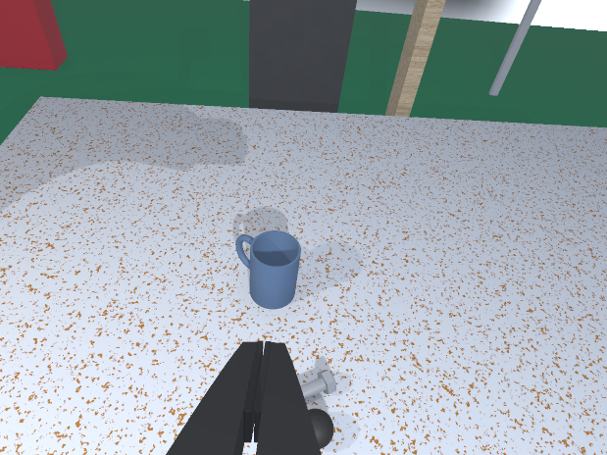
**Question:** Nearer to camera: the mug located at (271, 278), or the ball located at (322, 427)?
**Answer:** the ball

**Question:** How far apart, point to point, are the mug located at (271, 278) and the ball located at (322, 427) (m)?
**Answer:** 0.180 m

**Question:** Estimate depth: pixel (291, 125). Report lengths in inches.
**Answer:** 35.8 in

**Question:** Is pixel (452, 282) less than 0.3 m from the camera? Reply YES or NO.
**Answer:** NO

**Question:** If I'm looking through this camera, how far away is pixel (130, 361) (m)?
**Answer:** 0.483 m

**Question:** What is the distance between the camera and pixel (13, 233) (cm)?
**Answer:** 60.5 cm

